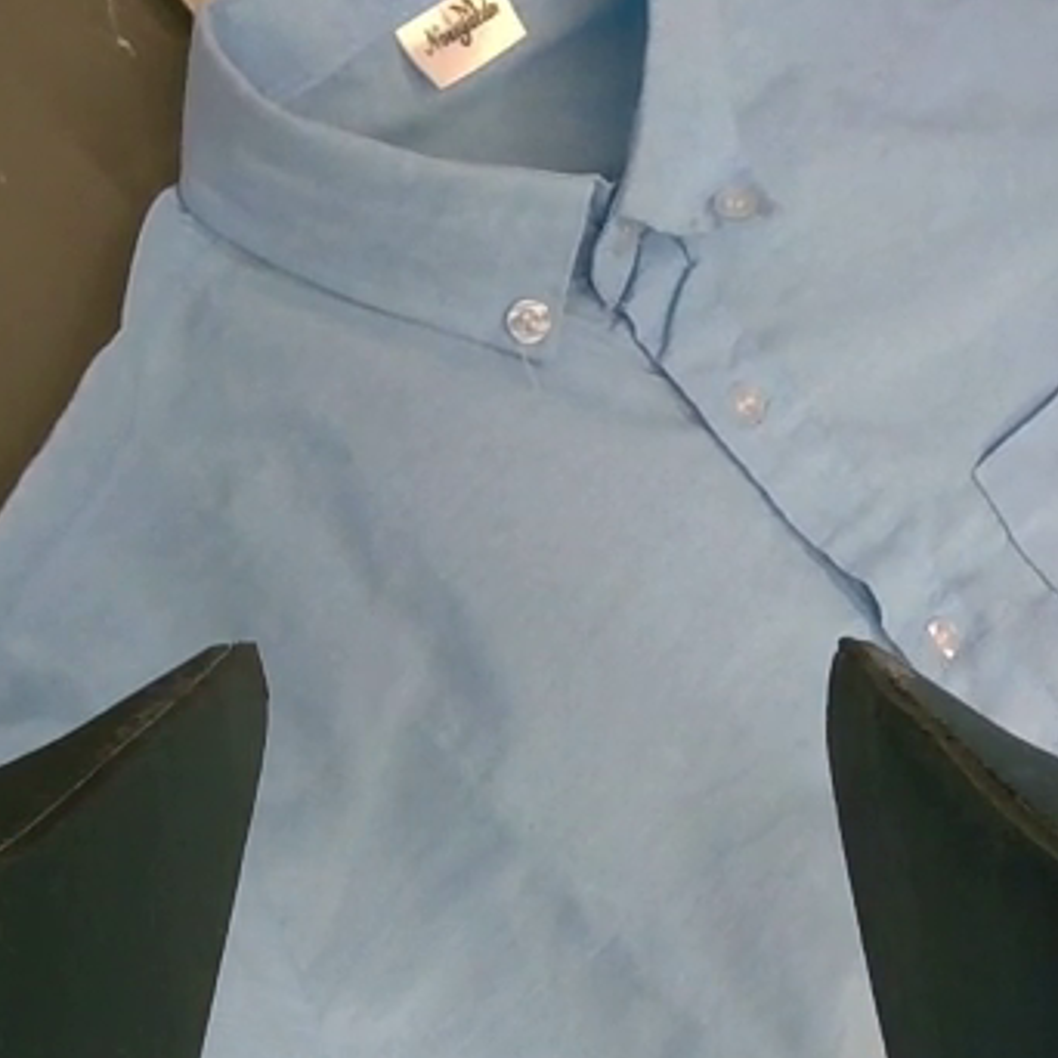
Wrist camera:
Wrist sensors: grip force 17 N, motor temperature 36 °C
### Checking: how far is the white neck label at pixel <453, 32> from my camera right now in cm? A rough figure will do. Reply in plain English.
32 centimeters.

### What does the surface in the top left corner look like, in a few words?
A plain, dark brownish surface

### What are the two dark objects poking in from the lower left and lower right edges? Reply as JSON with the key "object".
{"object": "gripper fingers"}

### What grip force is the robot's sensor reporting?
The sensor reports a grip force of 17 N.

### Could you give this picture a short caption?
Gripper above a blue button-up shirt

### How much is the width of the white neck label at pixel <453, 32> in cm? A rough figure will do. Reply in plain English.
Around 2 centimeters, I'd say.

